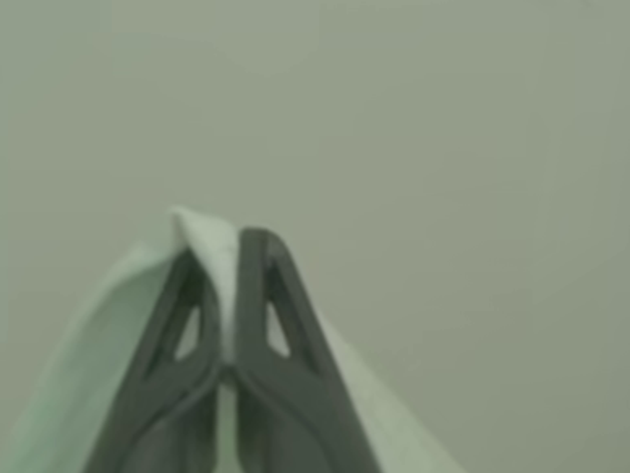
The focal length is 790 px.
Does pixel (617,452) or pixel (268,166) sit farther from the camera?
pixel (617,452)

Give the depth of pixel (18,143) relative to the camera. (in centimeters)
about 43 centimetres

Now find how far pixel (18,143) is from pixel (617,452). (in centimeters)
about 53 centimetres

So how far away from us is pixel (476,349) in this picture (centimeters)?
about 60 centimetres

